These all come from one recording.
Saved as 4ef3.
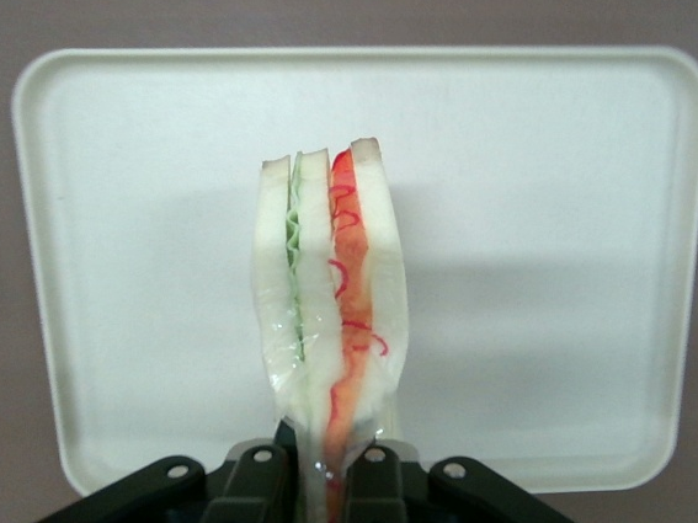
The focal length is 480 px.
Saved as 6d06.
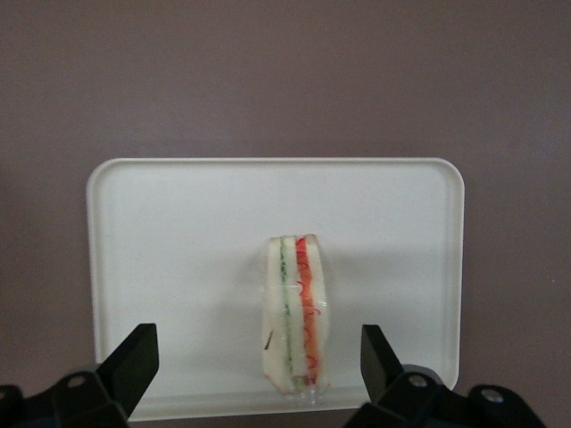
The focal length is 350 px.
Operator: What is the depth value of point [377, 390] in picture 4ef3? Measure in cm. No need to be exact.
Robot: 13
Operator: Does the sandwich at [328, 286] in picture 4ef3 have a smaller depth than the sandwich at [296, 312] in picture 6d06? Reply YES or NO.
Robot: YES.
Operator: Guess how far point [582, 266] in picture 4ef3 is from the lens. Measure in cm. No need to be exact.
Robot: 28
